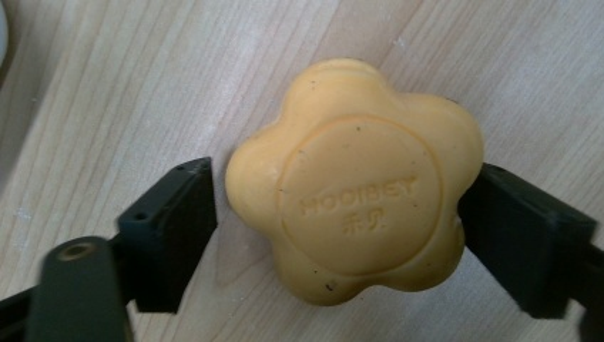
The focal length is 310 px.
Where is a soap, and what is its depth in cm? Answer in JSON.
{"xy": [351, 175], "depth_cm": 5.9}
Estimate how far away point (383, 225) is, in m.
0.06
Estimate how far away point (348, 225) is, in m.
0.06
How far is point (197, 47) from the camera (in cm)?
9.9
